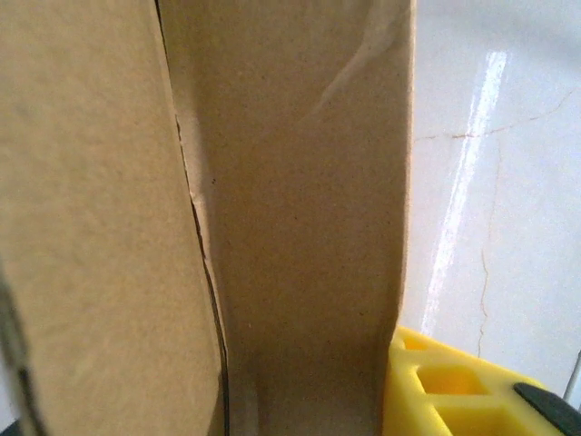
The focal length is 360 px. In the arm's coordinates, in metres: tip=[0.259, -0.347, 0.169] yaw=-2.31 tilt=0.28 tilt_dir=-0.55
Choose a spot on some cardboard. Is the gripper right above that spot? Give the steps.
Cardboard: pixel (234, 315)
Going straight down, the gripper lands at: (297, 350)
Gap right in the image ≈ -0.014 m
Gap up in the image ≈ 0.014 m
Image right, in the arm's axes = (cos(yaw), sin(yaw)) = (cos(-2.31), sin(-2.31)) = (-0.674, -0.739)
Image up, in the arm's axes = (-sin(yaw), cos(yaw)) = (0.739, -0.674)
Move = gap right × image right + gap up × image up = -0.014 × (-0.674, -0.739) + 0.014 × (0.739, -0.674) = (0.020, 0.001) m
Goal = tip + move = (0.259, -0.347) + (0.020, 0.001) = (0.279, -0.346) m
Length of the move = √(0.020² + 0.001²) = 0.02002 m
Lined up (within 0.02 m)? 0.02002 ≥ 0.02, so no
